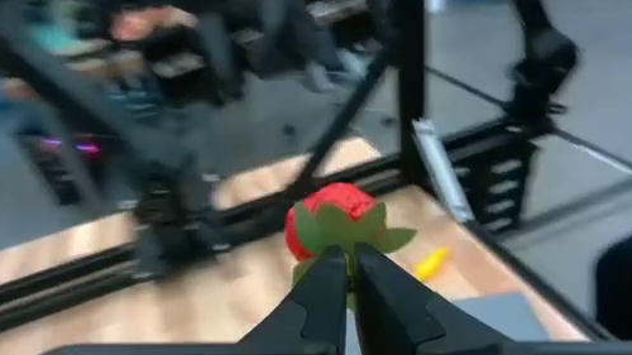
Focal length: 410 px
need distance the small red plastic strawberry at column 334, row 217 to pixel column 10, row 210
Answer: 107.7 in
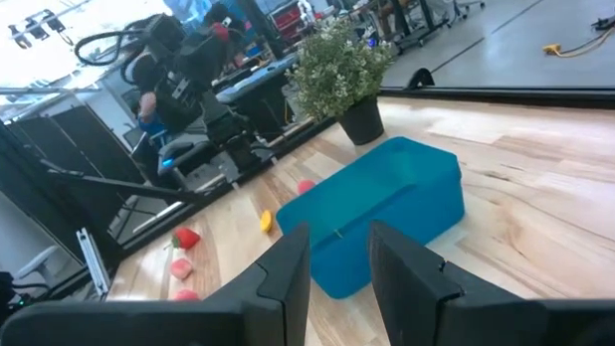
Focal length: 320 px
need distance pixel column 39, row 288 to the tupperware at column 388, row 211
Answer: 34.0 in
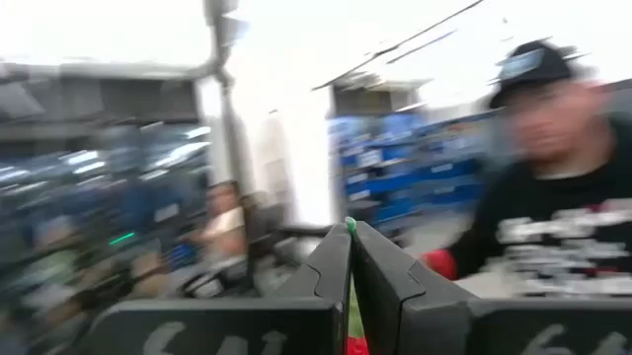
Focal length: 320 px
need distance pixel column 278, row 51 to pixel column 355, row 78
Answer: 37.4 in
